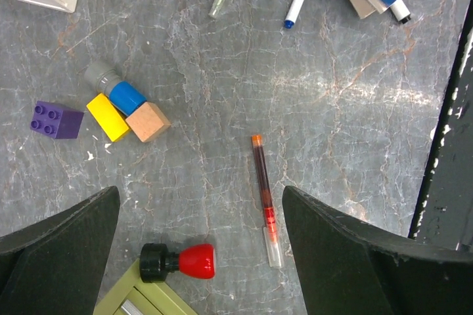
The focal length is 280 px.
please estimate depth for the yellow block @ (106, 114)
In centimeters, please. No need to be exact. About 31 centimeters
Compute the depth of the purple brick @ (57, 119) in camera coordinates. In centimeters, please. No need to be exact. About 29 centimeters
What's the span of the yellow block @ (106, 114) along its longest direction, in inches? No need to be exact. About 2 inches
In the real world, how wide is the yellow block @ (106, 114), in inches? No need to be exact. About 1 inch
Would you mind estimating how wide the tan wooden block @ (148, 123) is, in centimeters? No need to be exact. About 3 centimeters
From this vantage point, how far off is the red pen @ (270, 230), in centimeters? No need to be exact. About 30 centimeters
